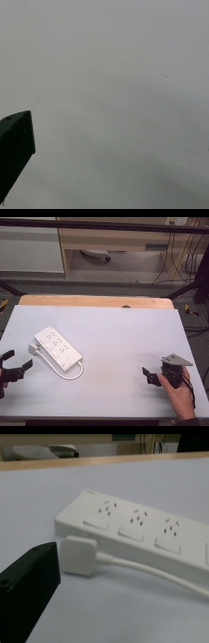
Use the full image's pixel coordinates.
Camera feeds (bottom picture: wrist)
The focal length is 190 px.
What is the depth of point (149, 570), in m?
0.19
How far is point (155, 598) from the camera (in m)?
0.19
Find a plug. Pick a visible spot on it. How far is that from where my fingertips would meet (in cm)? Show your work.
Where the fingertips would meet: at (138, 551), depth ≈ 11.4 cm
Plug: at (78, 554), depth ≈ 18.9 cm
Ahead = object depth - fingertip depth = 18.9 - 11.4 = 7.5 cm
Right of the fingertips ≈ -5.4 cm
Down from the fingertips ≈ 0.8 cm
Distance = √(ahead² + right² + down²) = √(7.5² + (-5.4)² + 0.8²) = 9.3 cm
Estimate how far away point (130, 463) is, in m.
0.45
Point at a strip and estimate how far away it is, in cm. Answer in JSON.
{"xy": [142, 527], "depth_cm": 23.5}
